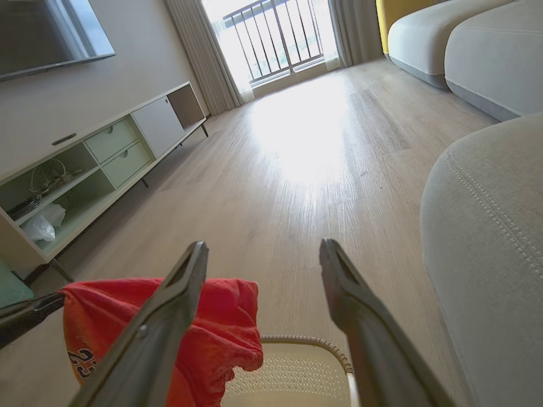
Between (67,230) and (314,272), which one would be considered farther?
(67,230)

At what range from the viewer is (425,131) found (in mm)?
1200

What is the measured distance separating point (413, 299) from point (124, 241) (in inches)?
48.83

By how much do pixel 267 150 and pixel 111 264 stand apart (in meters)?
1.043

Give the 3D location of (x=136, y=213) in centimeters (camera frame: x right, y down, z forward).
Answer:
(-78.6, 6.2, 158.8)

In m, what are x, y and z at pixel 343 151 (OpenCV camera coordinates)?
(0.338, -0.245, 1.325)

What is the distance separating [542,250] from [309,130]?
5.286ft

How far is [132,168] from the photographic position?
1.555 meters

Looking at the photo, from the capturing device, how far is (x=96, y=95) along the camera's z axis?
1.846 m

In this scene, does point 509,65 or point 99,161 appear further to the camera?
point 99,161

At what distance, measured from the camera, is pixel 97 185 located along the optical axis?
140.3 centimetres

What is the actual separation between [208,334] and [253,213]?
34.39 inches

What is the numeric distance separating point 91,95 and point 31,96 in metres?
0.410

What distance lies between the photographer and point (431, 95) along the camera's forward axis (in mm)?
1509

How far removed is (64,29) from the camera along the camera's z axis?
5.263 feet

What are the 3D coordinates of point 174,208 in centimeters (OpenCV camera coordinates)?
(-51.0, 3.0, 144.7)

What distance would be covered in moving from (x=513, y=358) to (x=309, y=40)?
3626mm

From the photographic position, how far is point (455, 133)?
3.646 feet

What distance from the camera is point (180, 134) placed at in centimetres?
206.6

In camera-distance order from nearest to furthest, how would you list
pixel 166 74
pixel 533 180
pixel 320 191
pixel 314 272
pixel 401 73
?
pixel 533 180
pixel 314 272
pixel 320 191
pixel 401 73
pixel 166 74

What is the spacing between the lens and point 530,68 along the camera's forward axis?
76.7cm

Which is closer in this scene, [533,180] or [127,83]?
[533,180]

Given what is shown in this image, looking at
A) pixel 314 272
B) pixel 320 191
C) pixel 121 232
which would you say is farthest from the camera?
pixel 121 232
